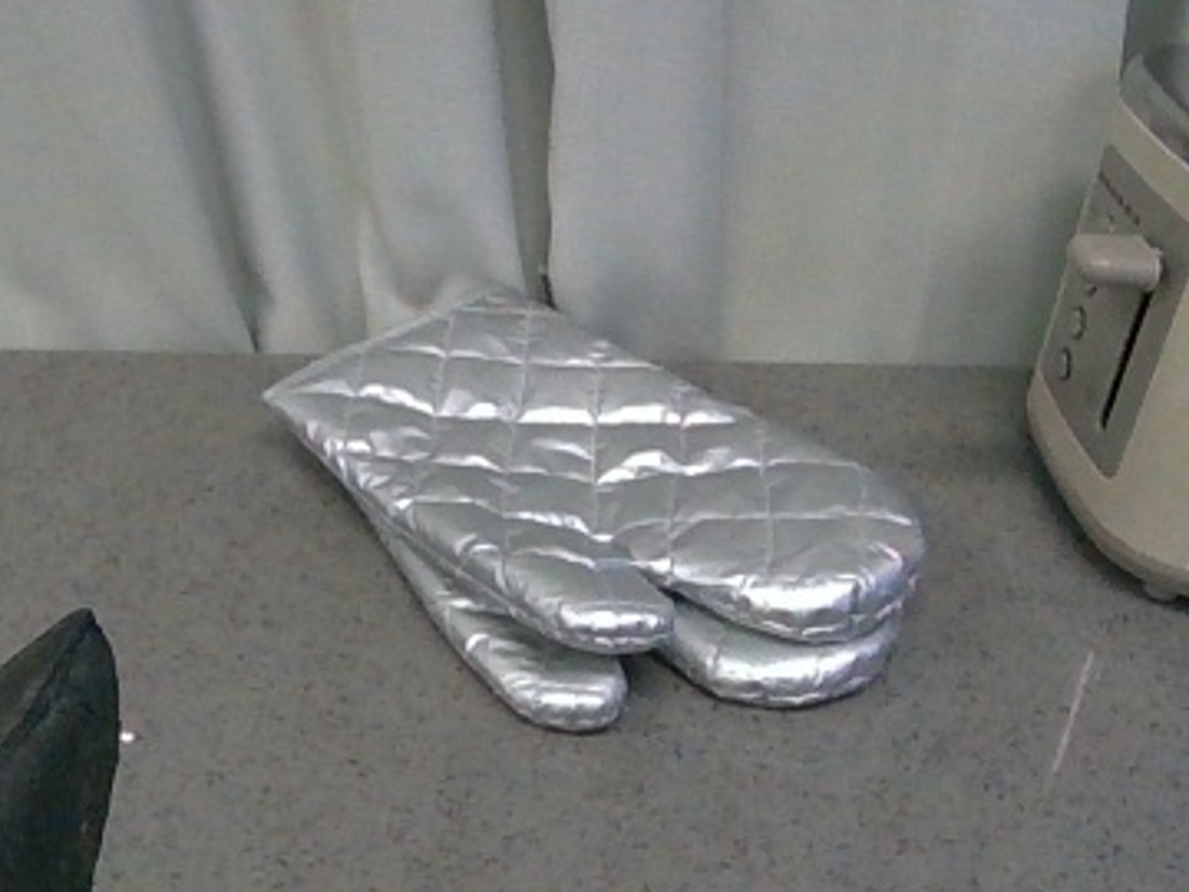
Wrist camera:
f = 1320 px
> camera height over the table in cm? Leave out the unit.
35.1
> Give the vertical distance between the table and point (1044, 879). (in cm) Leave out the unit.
0.0
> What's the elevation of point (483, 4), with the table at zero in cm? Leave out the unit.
18.6
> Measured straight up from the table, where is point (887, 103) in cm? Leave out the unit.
14.4
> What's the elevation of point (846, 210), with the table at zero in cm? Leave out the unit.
8.8
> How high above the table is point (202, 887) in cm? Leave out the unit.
0.0
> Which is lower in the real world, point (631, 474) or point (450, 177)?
point (631, 474)
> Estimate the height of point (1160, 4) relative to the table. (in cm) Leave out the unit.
19.2
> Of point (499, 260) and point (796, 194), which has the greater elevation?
point (796, 194)
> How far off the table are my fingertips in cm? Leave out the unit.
28.1
